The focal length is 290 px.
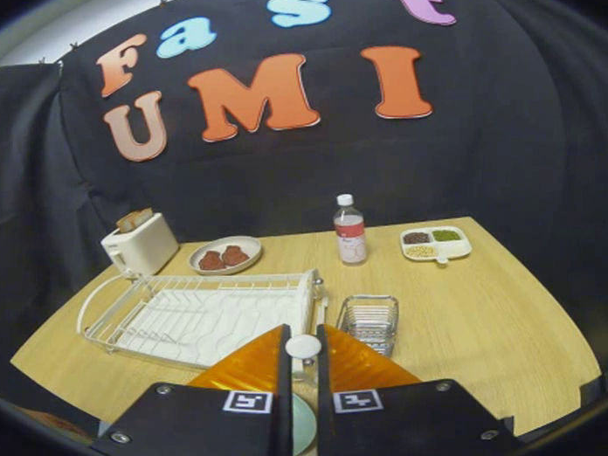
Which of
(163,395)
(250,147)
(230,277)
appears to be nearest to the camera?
(163,395)

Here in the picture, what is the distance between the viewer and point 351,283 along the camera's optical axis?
0.56m

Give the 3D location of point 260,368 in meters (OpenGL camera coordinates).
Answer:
(-0.016, -0.062, -0.097)

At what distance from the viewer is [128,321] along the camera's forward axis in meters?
0.51

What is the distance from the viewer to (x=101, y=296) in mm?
644

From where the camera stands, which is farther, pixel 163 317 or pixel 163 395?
pixel 163 317

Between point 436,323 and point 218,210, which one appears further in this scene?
point 218,210

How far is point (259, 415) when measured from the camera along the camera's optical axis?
6.2 centimetres

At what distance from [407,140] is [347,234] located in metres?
0.36

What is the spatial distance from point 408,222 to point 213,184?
0.60m

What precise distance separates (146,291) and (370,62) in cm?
88.9

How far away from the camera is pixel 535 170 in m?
0.65

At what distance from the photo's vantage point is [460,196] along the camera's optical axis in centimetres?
73.3

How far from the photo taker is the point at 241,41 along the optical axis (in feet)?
2.06

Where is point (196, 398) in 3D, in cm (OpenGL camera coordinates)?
(-3.2, -5.9, -6.7)

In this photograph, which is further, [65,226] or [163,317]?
[65,226]

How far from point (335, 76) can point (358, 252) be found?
52.0 cm

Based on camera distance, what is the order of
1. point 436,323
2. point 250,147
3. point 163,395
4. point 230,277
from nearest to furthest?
point 163,395 < point 436,323 < point 230,277 < point 250,147

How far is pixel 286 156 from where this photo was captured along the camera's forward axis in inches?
30.31

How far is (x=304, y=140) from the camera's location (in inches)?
29.24

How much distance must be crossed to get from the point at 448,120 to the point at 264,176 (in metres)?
0.55

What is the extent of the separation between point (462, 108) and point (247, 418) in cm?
84.8

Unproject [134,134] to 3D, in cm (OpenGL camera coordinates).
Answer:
(-57.4, 36.9, -80.2)
